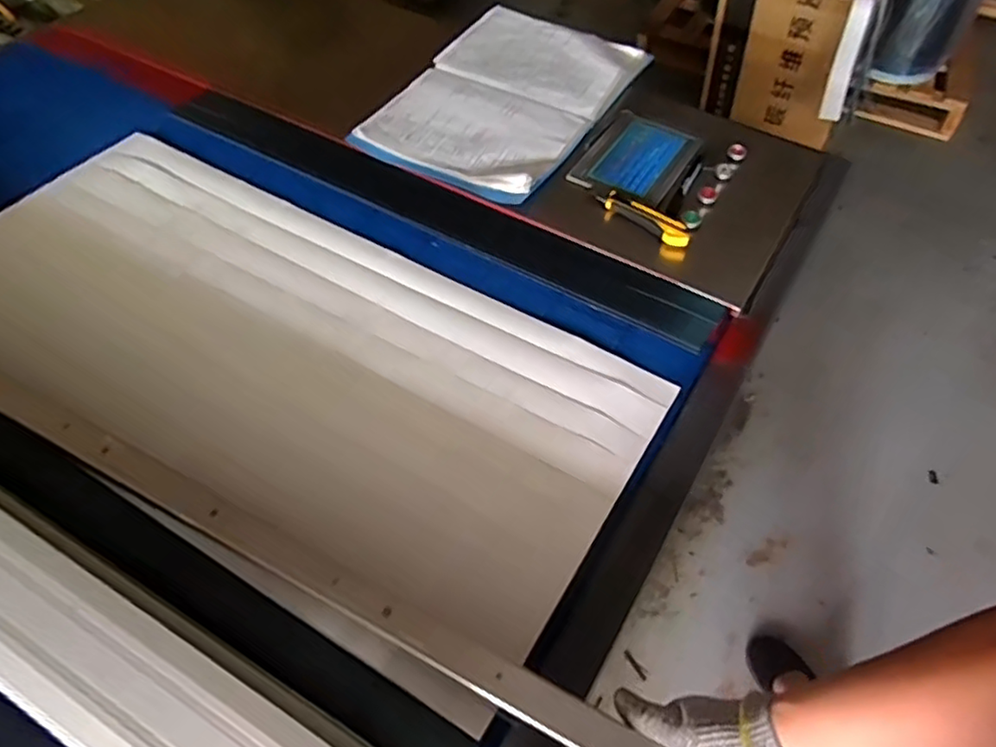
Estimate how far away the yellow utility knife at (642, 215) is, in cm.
88.5
